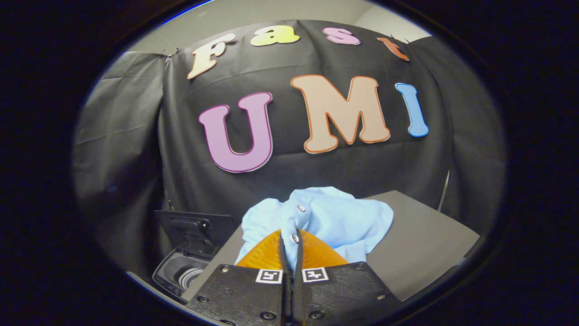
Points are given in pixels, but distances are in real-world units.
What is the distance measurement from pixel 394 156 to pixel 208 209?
81.3cm

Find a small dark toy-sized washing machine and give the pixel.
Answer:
(179,271)

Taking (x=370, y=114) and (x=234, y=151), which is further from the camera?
(x=234, y=151)

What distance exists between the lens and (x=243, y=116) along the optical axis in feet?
1.54

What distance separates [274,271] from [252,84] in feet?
1.89

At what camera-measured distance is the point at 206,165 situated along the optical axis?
532 millimetres

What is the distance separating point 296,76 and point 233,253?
1.913 feet

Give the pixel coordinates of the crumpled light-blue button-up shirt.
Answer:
(337, 217)

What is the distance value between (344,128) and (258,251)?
46.4 centimetres

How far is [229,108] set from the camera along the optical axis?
467 millimetres

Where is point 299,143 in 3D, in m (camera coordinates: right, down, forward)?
(0.018, -0.095, 0.474)

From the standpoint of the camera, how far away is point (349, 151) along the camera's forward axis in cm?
47.0

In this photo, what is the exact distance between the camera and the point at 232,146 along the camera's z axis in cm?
50.7

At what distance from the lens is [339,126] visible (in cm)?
44.9

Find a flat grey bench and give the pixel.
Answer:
[421,244]

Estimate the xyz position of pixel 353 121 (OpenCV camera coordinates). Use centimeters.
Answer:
(20.0, -18.1, 44.4)

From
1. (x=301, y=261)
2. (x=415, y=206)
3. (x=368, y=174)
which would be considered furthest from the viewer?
(x=368, y=174)

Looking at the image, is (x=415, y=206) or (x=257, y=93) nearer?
(x=415, y=206)

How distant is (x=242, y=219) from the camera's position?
553 mm

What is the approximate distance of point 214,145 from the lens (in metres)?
0.51
